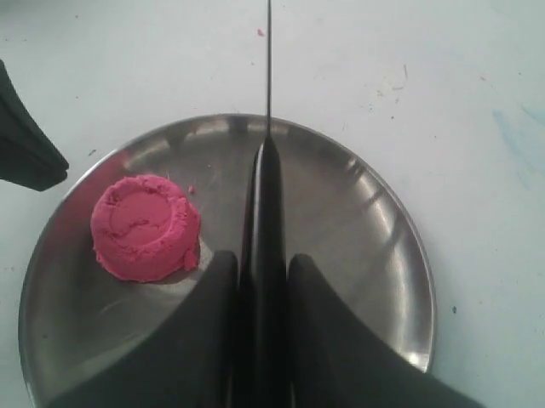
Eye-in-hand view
* **distance between the surface at column 502, row 394 and the surface at column 504, row 280:** 0.079 m
* **distance from camera to the surface at column 504, row 280:** 0.310 m
* **less depth (the surface at column 140, row 297 vs the surface at column 389, row 99):** The surface at column 140, row 297
* **farther from viewpoint the surface at column 528, row 184 vs the surface at column 459, row 307:** The surface at column 528, row 184
* **depth to the surface at column 119, row 285:** 0.293 m
